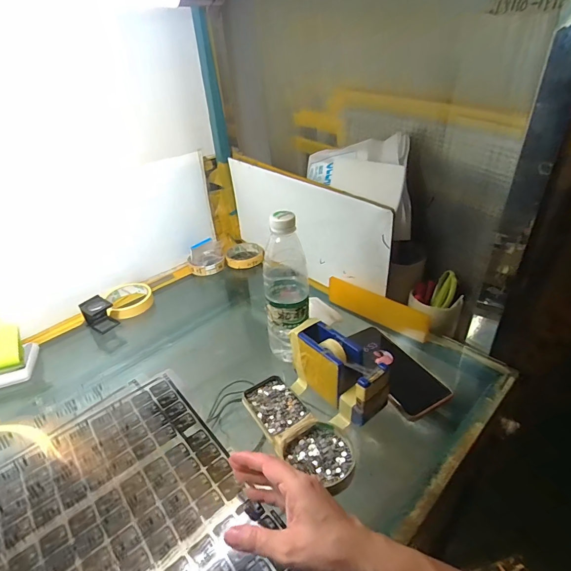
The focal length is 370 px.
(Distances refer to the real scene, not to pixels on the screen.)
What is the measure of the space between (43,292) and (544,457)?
3.992 ft

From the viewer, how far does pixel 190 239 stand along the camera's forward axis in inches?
34.96

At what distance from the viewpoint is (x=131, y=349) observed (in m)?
0.799

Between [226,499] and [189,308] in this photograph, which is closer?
[226,499]

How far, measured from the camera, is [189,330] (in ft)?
2.991

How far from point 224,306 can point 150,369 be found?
0.249m

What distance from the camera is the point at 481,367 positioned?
0.538 m

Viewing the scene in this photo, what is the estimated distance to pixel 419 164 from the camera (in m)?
0.625

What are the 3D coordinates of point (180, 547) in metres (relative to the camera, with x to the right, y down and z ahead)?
(-0.103, 0.255, 0.356)

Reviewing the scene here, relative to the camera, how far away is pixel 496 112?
1.623 ft

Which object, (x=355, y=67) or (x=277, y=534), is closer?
(x=277, y=534)

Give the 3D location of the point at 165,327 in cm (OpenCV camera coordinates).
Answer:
(-28.3, 9.9, 86.0)

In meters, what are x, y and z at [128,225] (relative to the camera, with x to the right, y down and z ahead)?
(-0.374, -0.142, 0.870)

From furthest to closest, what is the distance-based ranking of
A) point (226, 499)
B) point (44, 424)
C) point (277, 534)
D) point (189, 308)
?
point (189, 308) > point (44, 424) > point (226, 499) > point (277, 534)

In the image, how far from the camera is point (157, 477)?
0.416 meters

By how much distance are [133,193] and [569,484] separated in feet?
3.866

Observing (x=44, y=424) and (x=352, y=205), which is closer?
(x=352, y=205)

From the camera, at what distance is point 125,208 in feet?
2.798

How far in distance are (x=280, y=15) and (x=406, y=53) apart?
32.0 cm

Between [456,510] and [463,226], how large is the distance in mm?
883

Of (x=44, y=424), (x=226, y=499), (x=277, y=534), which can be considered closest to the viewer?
(x=277, y=534)

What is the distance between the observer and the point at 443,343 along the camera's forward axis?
58.7 cm

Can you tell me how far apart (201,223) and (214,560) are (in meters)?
0.675
